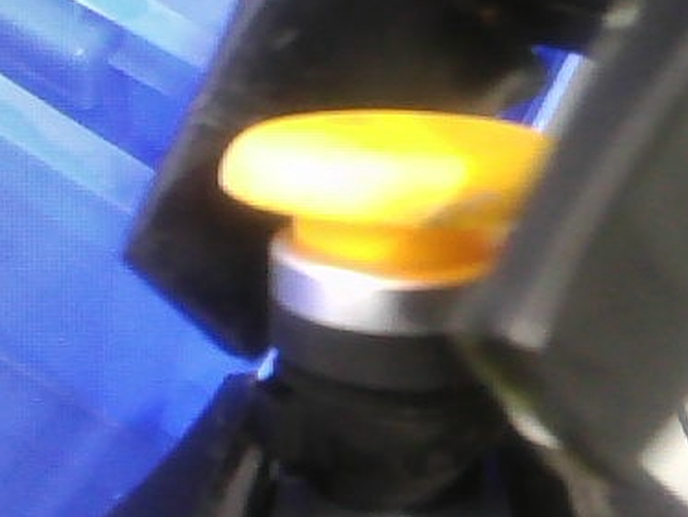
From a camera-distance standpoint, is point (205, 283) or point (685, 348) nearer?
point (685, 348)

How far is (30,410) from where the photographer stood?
1.199ft

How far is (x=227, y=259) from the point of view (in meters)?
0.120

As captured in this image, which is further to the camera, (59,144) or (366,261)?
(59,144)

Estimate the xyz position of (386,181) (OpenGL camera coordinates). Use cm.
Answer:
(0.4, 0.7, -8.5)

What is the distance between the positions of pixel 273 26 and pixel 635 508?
7.3cm

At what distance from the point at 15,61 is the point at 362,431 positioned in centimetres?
24.5

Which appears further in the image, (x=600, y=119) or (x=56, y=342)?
(x=56, y=342)

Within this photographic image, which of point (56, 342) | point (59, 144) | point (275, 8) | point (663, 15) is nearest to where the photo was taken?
point (663, 15)

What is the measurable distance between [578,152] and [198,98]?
5.9 centimetres

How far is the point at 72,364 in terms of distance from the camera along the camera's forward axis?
34.7cm

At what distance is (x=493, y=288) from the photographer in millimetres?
76

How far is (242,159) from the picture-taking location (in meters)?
0.093

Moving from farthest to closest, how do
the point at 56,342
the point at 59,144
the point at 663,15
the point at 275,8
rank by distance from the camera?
the point at 56,342 → the point at 59,144 → the point at 275,8 → the point at 663,15

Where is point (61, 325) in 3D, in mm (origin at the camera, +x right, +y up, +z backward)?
(-98, -23, -324)

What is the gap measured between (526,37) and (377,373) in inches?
2.81

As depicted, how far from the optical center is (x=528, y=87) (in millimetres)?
140

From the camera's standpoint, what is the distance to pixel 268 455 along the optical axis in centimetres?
10.4

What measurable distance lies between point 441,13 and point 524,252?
0.071 meters

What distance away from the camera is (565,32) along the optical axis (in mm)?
147

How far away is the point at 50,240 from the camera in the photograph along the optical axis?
0.905 feet

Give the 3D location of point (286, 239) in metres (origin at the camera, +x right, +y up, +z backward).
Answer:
(-0.006, 0.002, -0.100)

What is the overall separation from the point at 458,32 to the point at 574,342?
7.4 cm
